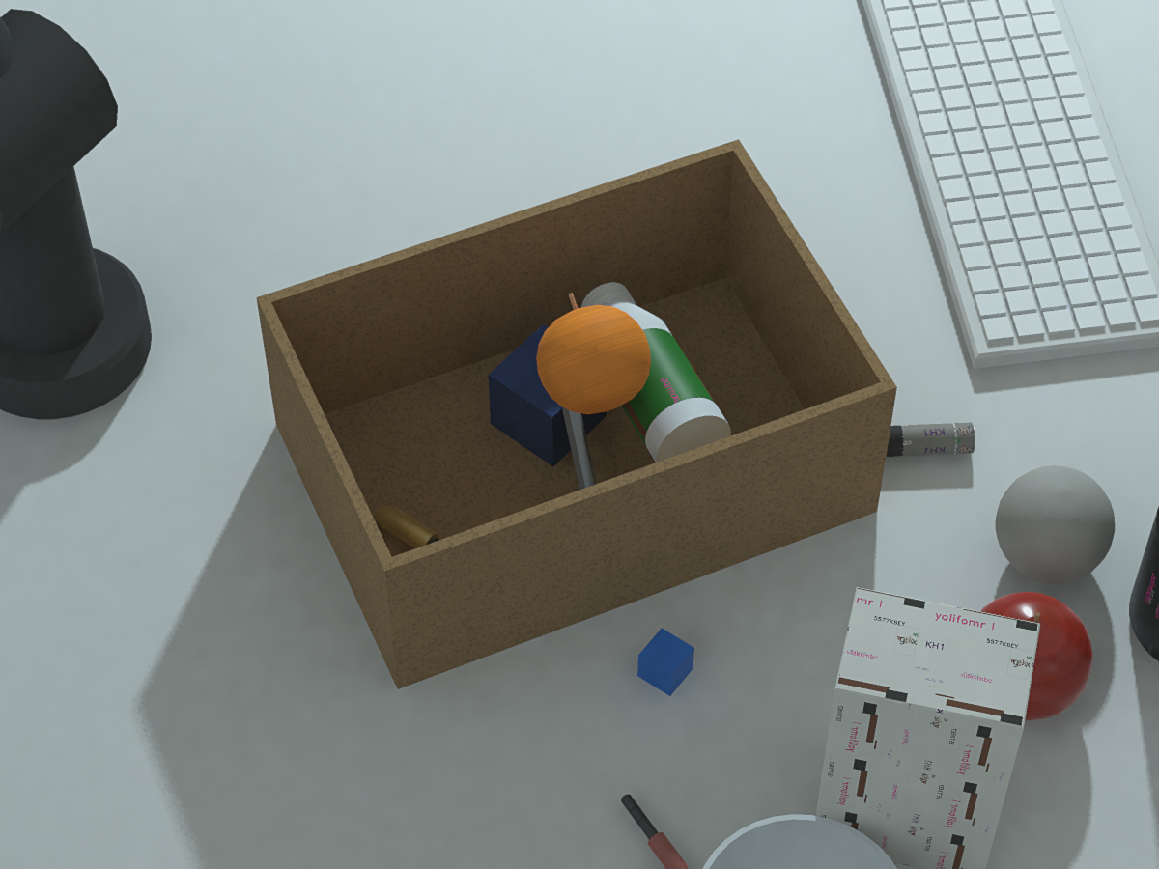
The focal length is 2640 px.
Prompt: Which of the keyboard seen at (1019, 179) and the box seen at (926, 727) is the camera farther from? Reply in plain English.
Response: The keyboard.

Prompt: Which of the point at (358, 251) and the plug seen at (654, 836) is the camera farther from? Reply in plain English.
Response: The point at (358, 251).

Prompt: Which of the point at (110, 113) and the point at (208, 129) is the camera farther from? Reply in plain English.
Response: The point at (208, 129).

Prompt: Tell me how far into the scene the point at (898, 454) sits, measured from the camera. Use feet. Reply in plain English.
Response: Roughly 5.1 feet.

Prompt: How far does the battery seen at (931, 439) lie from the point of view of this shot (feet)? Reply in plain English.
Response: I'd estimate 5.1 feet.

